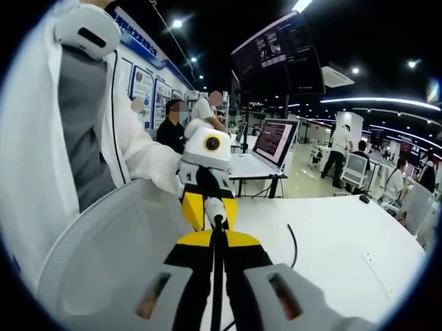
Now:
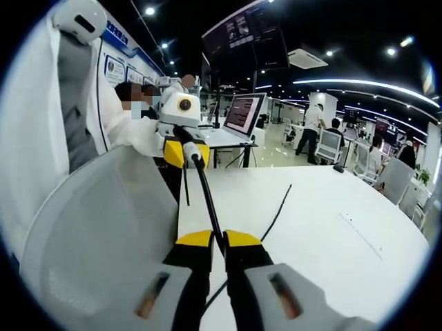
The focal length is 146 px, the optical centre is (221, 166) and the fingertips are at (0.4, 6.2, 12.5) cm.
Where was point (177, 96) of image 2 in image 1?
[204, 133]
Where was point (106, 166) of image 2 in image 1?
[122, 202]
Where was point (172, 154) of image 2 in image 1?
[189, 213]
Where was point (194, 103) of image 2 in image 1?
[223, 142]
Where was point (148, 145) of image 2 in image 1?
[168, 182]
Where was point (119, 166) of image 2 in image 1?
[137, 201]
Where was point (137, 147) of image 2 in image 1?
[157, 183]
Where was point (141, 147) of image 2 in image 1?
[162, 183]
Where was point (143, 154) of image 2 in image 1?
[164, 189]
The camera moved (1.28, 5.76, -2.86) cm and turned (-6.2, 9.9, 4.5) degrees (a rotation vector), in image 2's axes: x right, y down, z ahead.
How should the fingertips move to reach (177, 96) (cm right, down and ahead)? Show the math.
In image 1: (204, 133)
Lens distortion: too large to triangulate
Depth ≈ 24.9 cm
Right of the camera ≈ -8.4 cm
Down from the camera ≈ -13.4 cm
Offset = (right, down, depth) - fingertips = (-8.4, -13.4, 24.9) - (0.4, 6.2, 12.5) = (-8.8, -19.6, 12.4) cm
Would the fingertips close on that exact spot? no
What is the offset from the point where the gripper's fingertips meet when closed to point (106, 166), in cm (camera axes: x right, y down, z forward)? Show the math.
In image 1: (122, 202)
Lens distortion: too large to triangulate
Depth ≈ 21.6 cm
Right of the camera ≈ -22.1 cm
Down from the camera ≈ 0.1 cm
Offset = (right, down, depth) - fingertips = (-22.1, 0.1, 21.6) - (0.4, 6.2, 12.5) = (-22.5, -6.1, 9.1) cm
Would the fingertips close on that exact spot? no
